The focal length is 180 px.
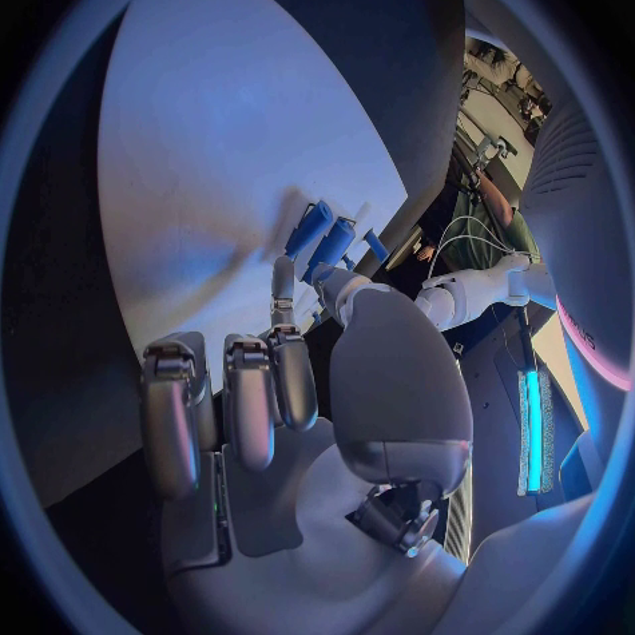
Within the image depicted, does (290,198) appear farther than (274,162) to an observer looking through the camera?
Yes

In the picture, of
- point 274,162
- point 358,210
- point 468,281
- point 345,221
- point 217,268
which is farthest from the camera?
point 468,281

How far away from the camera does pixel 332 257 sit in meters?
0.164

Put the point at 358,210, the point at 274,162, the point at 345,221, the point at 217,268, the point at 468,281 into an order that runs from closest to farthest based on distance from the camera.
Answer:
the point at 274,162
the point at 217,268
the point at 345,221
the point at 358,210
the point at 468,281

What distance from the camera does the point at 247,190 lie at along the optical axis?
86 millimetres

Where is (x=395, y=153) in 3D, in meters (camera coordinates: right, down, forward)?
(0.087, -0.146, 0.158)

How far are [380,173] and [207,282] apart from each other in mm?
191

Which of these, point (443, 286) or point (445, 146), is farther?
point (443, 286)

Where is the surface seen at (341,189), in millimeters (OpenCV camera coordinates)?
(22, -92, 146)

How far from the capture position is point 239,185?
8.1 cm

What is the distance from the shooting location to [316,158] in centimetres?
10.3

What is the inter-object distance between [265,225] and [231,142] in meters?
0.057

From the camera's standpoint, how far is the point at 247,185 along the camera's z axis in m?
0.084

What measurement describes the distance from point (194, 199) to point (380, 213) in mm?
259

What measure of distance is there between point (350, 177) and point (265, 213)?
0.282ft

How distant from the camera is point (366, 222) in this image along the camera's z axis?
24.0cm

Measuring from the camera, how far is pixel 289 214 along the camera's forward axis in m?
0.126

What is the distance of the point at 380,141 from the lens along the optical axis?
129 millimetres

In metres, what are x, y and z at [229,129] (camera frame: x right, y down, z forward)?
(-0.037, -0.065, 0.055)

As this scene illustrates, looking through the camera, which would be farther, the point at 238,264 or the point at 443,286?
the point at 443,286

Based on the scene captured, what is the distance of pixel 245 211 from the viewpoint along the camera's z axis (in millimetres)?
96

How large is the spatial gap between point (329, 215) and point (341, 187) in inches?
1.50

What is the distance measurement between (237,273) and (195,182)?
71mm
